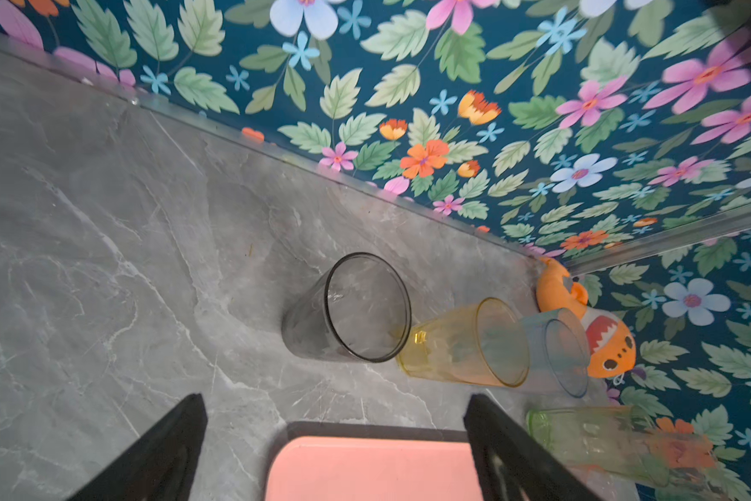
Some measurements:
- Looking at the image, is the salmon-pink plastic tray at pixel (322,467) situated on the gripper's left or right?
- left
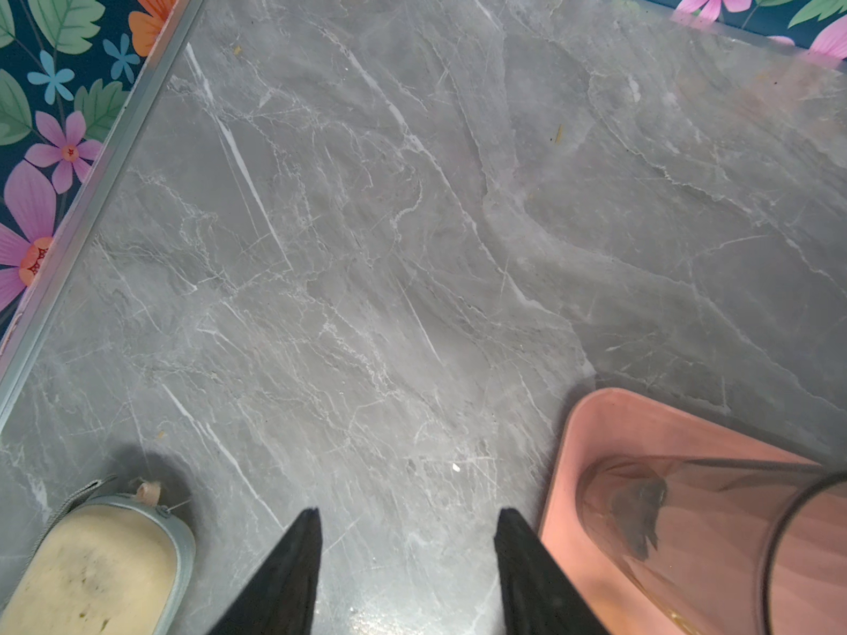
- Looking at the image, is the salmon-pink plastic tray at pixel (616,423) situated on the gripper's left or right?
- right
